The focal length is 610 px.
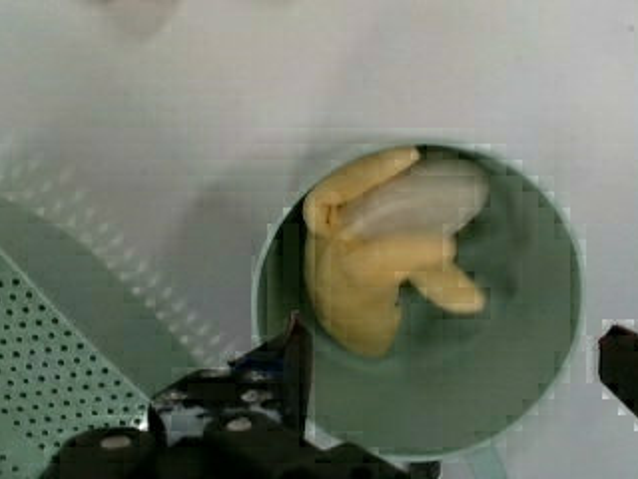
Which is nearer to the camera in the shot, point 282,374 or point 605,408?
point 282,374

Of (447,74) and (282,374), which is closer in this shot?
(282,374)

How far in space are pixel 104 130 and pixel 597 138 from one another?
0.759 ft

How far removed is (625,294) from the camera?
27.4 cm

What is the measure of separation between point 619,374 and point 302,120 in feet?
0.609

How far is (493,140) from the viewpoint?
285 mm

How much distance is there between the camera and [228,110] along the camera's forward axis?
0.293 meters

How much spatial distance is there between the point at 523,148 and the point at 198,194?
15.3 centimetres

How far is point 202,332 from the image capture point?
11.16 inches

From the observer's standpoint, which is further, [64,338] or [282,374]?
[64,338]

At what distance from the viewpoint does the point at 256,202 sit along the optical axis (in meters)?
0.288

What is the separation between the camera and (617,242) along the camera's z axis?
10.91 inches

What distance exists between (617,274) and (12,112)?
0.961 feet

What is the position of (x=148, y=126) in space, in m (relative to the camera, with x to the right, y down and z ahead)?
(-0.081, -0.054, 0.294)

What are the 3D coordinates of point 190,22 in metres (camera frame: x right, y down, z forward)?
(-0.062, -0.104, 0.298)

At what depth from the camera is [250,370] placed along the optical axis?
0.127 meters

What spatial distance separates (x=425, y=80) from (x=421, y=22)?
2.9 cm

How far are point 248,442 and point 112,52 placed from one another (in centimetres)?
25.2

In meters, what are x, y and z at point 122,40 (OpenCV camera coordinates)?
(-0.095, -0.096, 0.299)

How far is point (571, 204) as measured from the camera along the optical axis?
28.0cm

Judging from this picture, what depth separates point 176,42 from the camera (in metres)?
0.297
